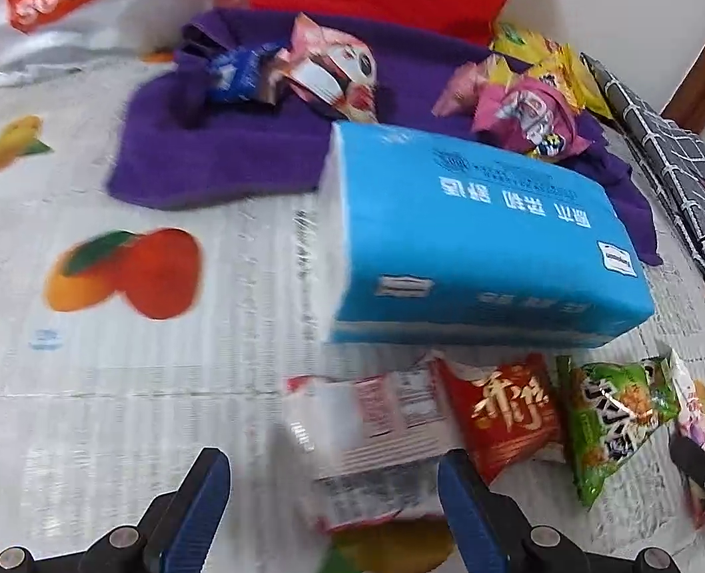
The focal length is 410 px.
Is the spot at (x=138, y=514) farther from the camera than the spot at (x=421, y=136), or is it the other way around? The spot at (x=421, y=136).
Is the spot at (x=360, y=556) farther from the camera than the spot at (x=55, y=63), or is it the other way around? The spot at (x=55, y=63).
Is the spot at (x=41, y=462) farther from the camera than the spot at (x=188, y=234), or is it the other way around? The spot at (x=188, y=234).
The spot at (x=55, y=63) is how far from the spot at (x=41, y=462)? 13.5 in.
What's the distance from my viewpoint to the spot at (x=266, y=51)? 9.2 in.
